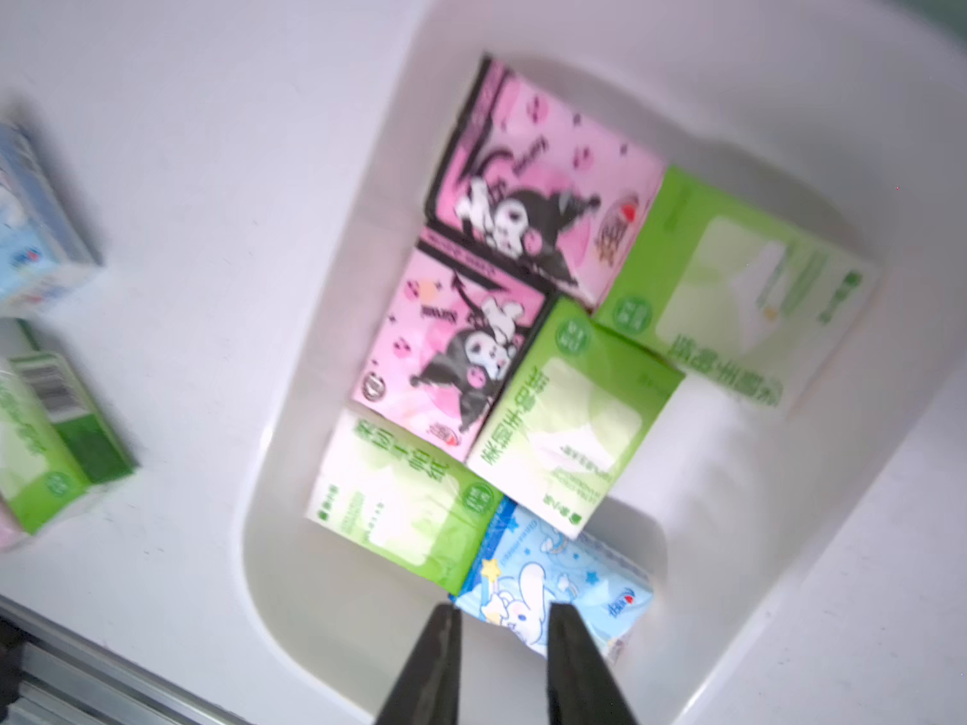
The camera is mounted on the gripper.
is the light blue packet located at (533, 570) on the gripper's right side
yes
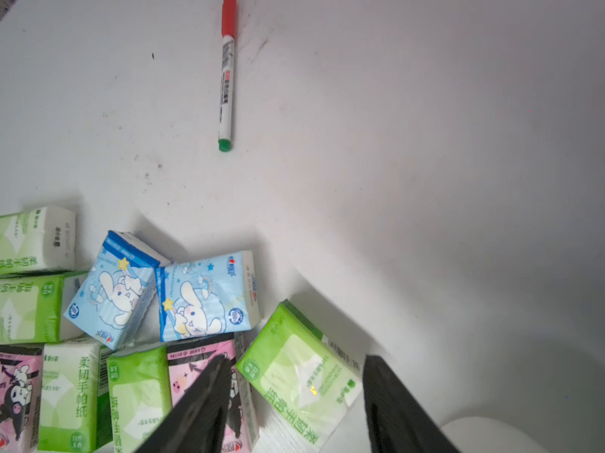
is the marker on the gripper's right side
no
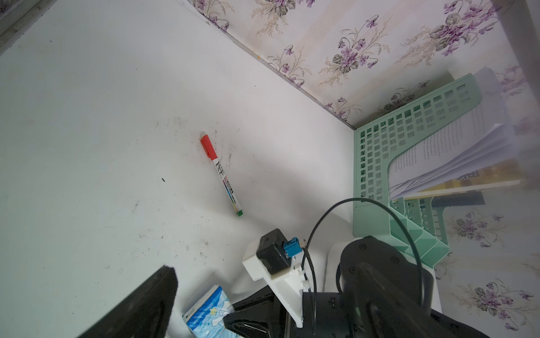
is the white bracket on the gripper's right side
yes
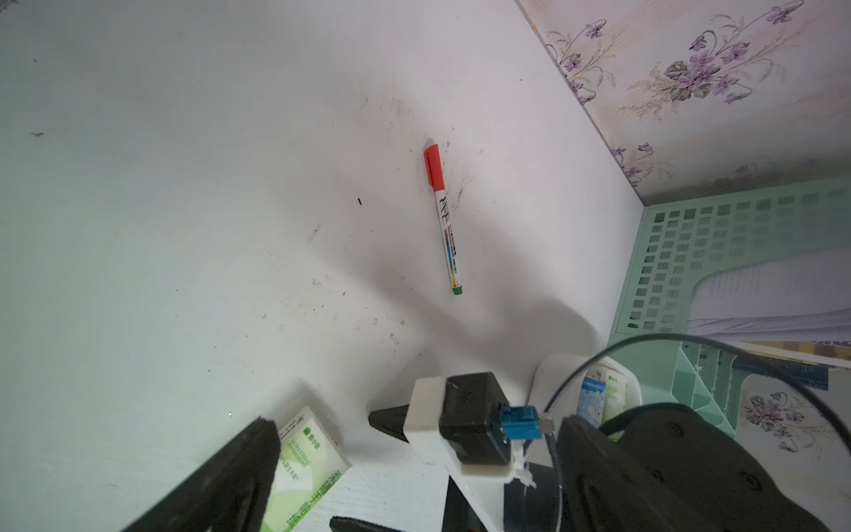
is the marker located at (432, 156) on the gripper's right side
yes
